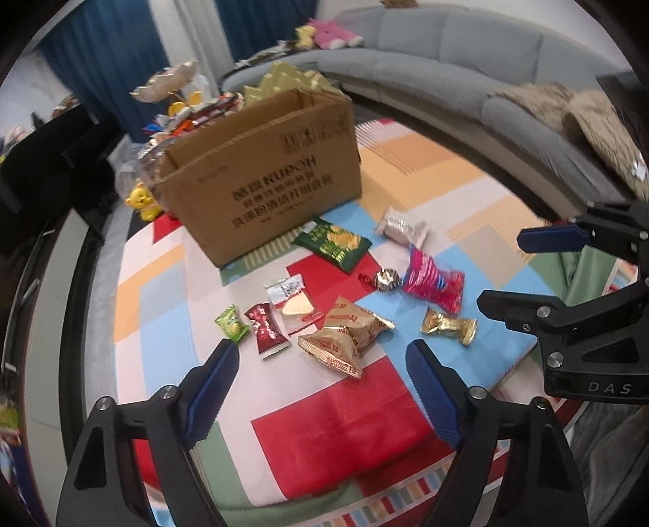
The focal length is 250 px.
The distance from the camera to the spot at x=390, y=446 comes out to 17.8 cm.
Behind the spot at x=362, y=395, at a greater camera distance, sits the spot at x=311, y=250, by 9.8 cm.
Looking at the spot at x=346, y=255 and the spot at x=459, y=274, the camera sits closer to the spot at x=459, y=274.
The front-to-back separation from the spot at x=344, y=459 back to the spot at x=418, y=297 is 7.4 cm.
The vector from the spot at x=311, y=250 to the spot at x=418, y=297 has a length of 14.0 cm.
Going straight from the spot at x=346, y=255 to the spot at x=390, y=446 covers 21.1 cm.
